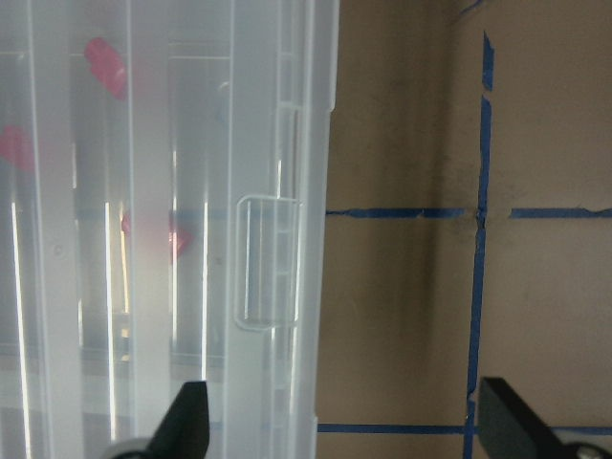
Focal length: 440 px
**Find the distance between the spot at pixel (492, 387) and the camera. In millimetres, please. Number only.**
136

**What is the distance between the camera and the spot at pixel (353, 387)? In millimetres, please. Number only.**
478

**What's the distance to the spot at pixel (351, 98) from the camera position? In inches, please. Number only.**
17.1

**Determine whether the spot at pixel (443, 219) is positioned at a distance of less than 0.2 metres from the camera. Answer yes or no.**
No.

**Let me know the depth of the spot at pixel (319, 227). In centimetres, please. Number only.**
26.2

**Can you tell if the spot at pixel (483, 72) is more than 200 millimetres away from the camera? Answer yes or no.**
Yes.

